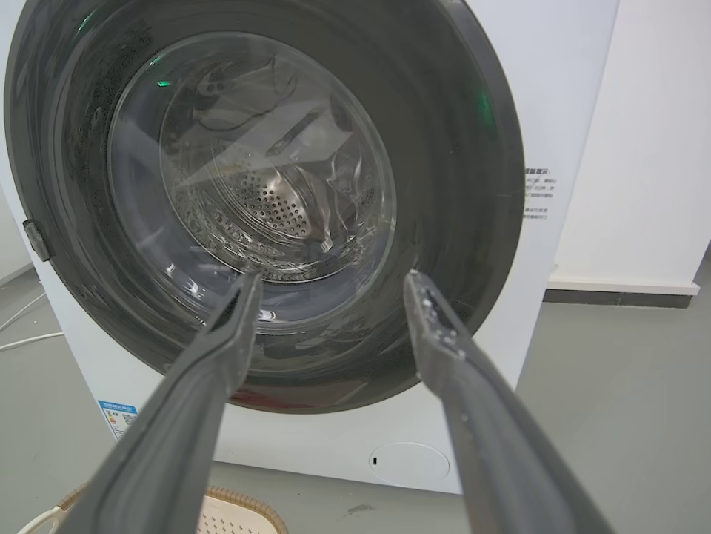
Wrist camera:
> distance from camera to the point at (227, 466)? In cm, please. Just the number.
61.9
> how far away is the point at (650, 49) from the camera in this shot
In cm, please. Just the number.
73.7
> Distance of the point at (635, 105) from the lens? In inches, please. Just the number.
31.2
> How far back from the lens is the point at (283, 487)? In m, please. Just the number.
0.597
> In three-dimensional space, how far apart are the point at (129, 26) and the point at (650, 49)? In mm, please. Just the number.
929
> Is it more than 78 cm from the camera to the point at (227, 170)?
No.
